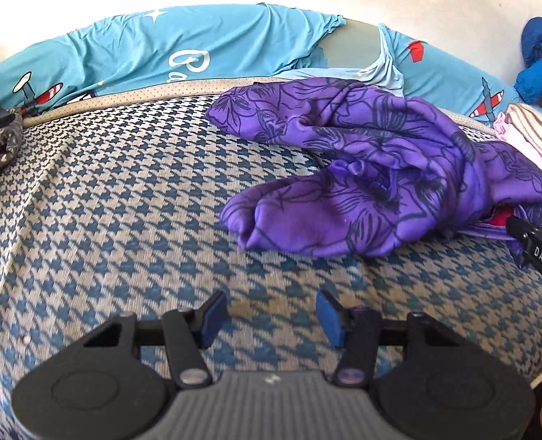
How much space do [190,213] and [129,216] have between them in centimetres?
5.7

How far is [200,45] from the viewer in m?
0.393

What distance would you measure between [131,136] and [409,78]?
55.1 centimetres

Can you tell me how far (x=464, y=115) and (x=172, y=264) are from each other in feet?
2.377

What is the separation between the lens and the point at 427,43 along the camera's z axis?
44.9 cm

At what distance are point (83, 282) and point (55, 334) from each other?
0.047 metres

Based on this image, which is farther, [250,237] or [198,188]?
[198,188]

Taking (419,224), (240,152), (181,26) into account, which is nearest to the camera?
(419,224)

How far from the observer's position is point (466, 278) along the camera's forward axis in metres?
0.192

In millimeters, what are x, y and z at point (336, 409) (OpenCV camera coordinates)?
(14, 40, 45)

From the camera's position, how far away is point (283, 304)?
0.556 ft

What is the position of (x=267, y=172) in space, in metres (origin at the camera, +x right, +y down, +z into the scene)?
(-0.004, -0.050, 0.278)

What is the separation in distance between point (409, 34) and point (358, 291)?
66.7 cm

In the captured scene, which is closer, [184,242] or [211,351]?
[211,351]

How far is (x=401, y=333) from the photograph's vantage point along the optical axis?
84 millimetres

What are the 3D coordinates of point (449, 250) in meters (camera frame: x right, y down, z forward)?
(0.174, 0.027, 0.216)

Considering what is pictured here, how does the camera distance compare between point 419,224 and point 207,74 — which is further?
point 207,74

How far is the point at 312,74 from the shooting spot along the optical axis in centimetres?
43.4

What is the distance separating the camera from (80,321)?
140mm

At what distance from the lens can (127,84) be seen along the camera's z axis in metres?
0.390

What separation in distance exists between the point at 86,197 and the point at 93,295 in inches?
4.77

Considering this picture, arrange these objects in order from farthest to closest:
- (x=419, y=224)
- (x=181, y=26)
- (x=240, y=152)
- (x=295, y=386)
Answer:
(x=181, y=26), (x=240, y=152), (x=419, y=224), (x=295, y=386)

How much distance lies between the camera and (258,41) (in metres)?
0.404
